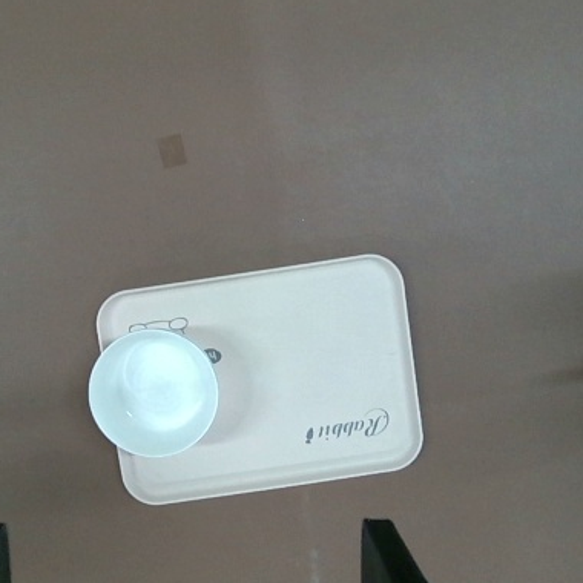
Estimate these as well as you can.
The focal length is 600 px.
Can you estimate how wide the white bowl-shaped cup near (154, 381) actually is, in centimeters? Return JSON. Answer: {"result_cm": 11.8}
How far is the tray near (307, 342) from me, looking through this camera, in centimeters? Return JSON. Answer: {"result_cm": 59.6}
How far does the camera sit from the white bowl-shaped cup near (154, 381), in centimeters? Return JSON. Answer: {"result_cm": 58.4}
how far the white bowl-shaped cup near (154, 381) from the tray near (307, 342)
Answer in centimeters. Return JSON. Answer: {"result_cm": 15.7}
